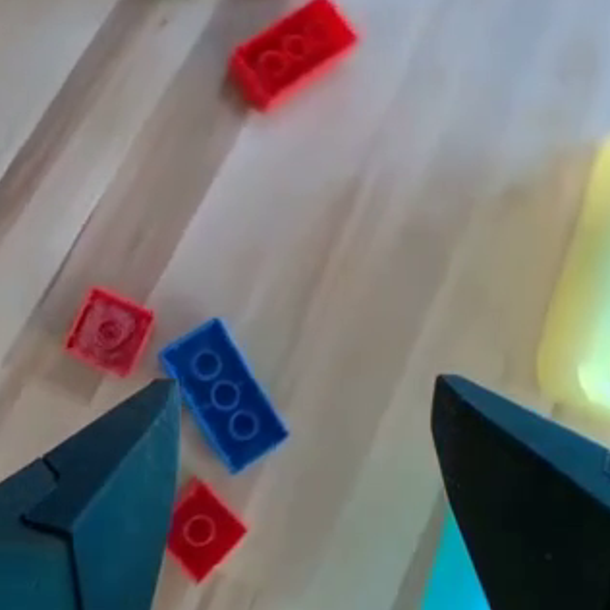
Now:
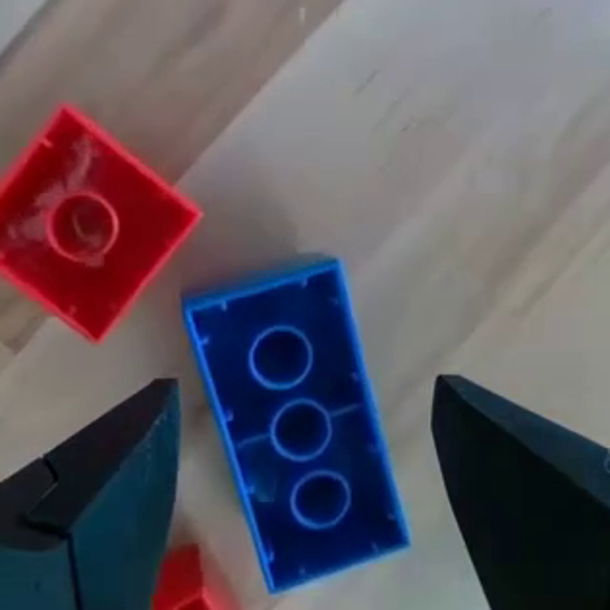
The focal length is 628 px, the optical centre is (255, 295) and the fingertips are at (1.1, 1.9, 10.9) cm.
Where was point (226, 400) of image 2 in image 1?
[188, 389]
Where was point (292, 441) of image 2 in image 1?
[221, 401]
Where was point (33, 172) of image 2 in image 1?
[85, 315]
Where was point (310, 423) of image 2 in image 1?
[228, 391]
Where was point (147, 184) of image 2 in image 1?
[132, 308]
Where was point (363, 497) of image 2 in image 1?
[262, 420]
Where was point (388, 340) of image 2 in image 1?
[259, 351]
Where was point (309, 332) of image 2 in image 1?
[217, 351]
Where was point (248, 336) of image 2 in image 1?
[190, 357]
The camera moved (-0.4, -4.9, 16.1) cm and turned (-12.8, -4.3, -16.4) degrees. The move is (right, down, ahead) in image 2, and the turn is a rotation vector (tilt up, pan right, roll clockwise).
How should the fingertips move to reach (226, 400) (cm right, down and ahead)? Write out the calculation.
Same point in image 1: (188, 389)
Lens distortion: small
Without the rotation = (188, 389) rotated by (12.8, 4.3, 16.4) degrees = (232, 234)
Shift in y = 234 - 400 = -166 px
Pixels from centre = 234 - 295 = -61 px
Depth = (focal length * move down - pixels from centre * move ahead) / shift = (628 * (-4.9) - (-61) * 16.1) / (-166) = (-3077.2 - (-982.1)) / (-166) = -2095.1 / (-166) = 12.6 cm
Right of the camera = (x - centre x) * depth / focal length = (226 - 255) * 12.6 / 628 = -0.6 cm
Down from the camera = (y - centre y) * depth / focal length = (400 - 295) * 12.6 / 628 = 2.1 cm
From the fingertips = (right, down, depth) - fingertips = (-0.6, 2.1, 12.6) - (1.1, 1.9, 10.9) = (-1.7, 0.2, 1.7) cm
Between the fingers? no
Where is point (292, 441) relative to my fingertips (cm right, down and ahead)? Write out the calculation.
Same point in image 1: (221, 401)
Lens distortion: small
Without the rotation = (221, 401) rotated by (12.8, 4.3, 16.4) degrees = (260, 254)
Shift in y = 254 - 441 = -187 px
Pixels from centre = 254 - 295 = -41 px
Depth = (focal length * move down - pixels from centre * move ahead) / shift = (628 * (-4.9) - (-41) * 16.1) / (-187) = (-3077.2 - (-660.1)) / (-187) = -2417.1 / (-187) = 12.9 cm
Right of the camera = (x - centre x) * depth / focal length = (292 - 255) * 12.9 / 628 = 0.8 cm
Down from the camera = (y - centre y) * depth / focal length = (441 - 295) * 12.9 / 628 = 3.0 cm
From the fingertips = (right, down, depth) - fingertips = (0.8, 3.0, 12.9) - (1.1, 1.9, 10.9) = (-0.3, 1.1, 2.0) cm
Between the fingers? maybe
